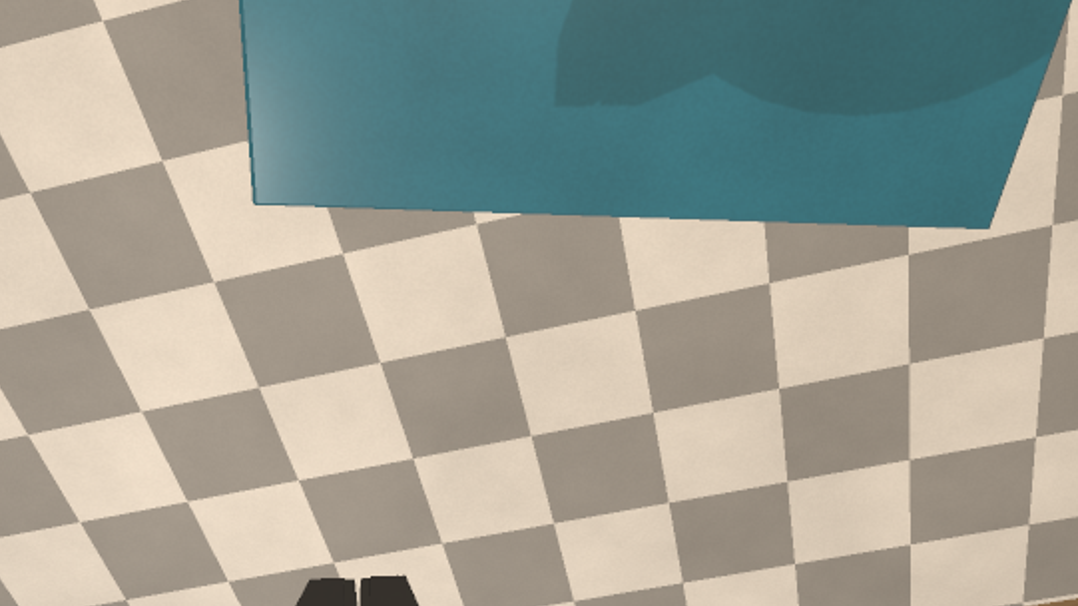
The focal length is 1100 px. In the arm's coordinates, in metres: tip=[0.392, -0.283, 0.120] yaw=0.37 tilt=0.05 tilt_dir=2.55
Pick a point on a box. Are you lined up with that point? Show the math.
Box: pixel (650, 50)
Going straight down, the gripper lands at: (401, 117)
Gap right in the image: about 0.043 m
Gap up in the image: about 0.041 m
Image right, in the arm's axes = (cos(yaw), sin(yaw)) = (cos(0.37), sin(0.37)) = (0.932, 0.362)
Image up, in the arm's axes = (-sin(yaw), cos(yaw)) = (-0.362, 0.932)
Move = gap right * image right + gap up * image up = 0.043 * (0.932, 0.362) + 0.041 * (-0.362, 0.932) = (0.025, 0.054) m
New position = tip + move = (0.392, -0.283) + (0.025, 0.054) = (0.417, -0.229) m
Length of the move = sqrt(0.025^2 + 0.054^2) = 0.060 m
Lined up (within 0.02 m)? 0.060 >= 0.02, so no
